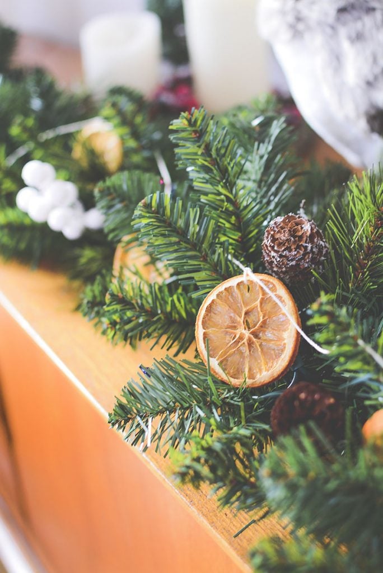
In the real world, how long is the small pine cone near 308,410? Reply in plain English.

The span of the small pine cone near 308,410 along its longest direction is 33 millimetres.

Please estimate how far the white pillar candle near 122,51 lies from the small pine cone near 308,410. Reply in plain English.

The segment joining the white pillar candle near 122,51 and the small pine cone near 308,410 has a length of 508 millimetres.

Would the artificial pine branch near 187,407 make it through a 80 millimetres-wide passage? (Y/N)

Y.

